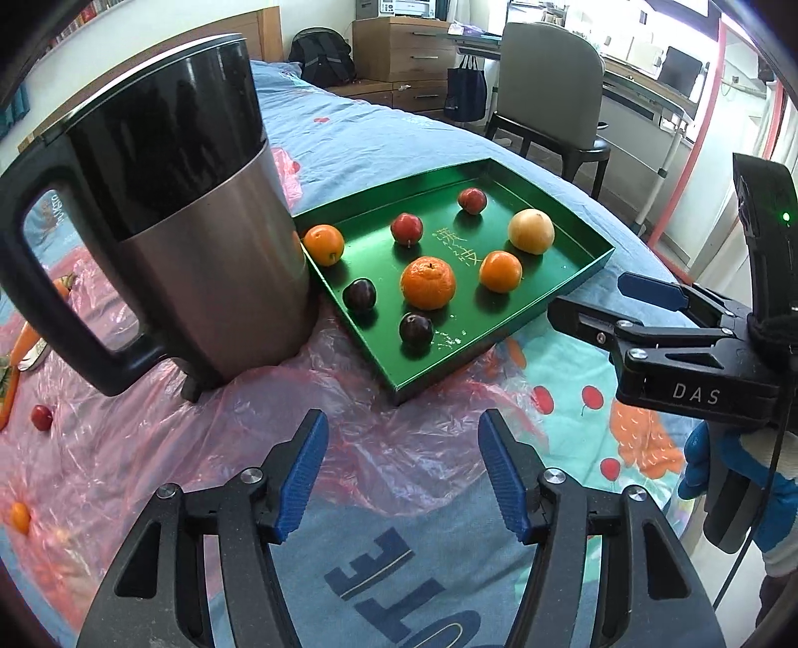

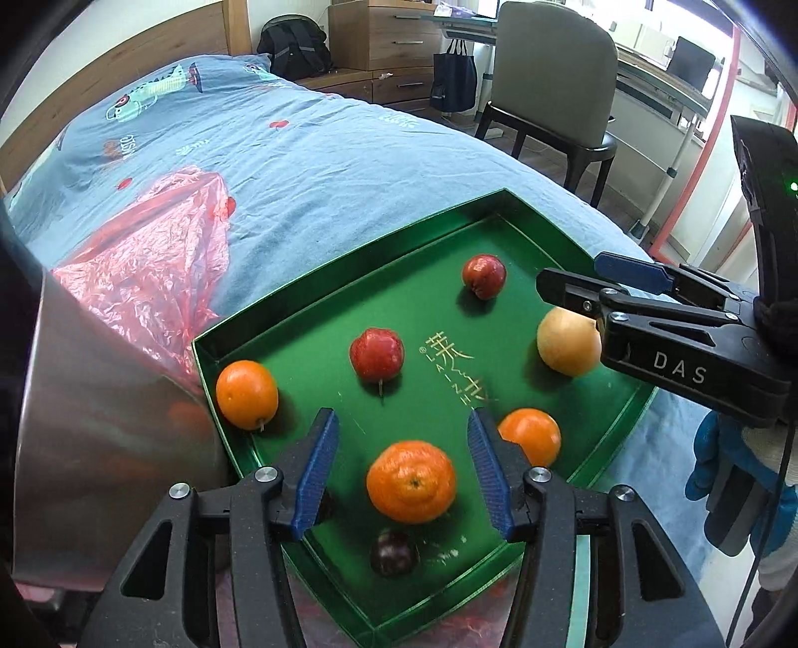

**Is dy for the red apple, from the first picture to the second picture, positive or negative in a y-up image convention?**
negative

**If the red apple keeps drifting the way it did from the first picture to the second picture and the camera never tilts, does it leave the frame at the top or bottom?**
bottom

